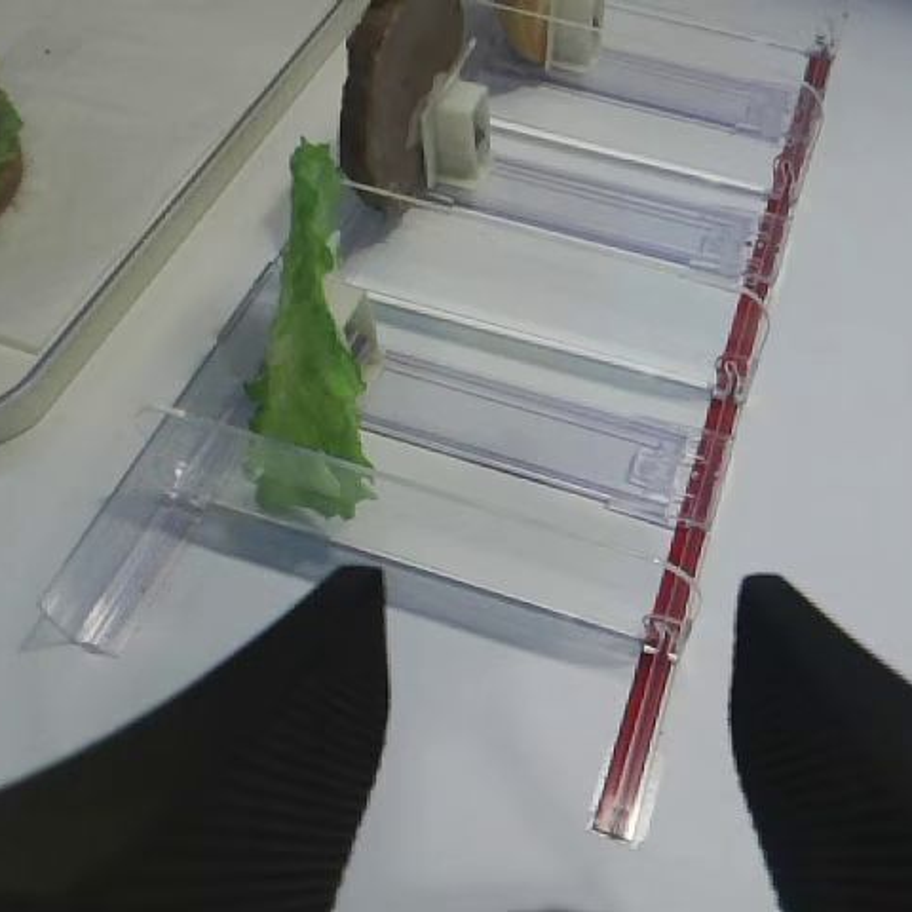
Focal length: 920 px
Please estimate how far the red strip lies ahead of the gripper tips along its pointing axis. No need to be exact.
0.14 m.

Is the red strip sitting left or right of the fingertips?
Hmm, right.

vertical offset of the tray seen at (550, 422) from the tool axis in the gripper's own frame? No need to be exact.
You'd move 0.05 m down.

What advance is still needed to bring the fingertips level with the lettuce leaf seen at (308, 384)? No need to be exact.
Estimated 0.15 m.

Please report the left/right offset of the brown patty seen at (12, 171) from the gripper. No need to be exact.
It comes to 0.22 m left.

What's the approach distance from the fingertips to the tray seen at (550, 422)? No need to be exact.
I'd say 0.21 m.

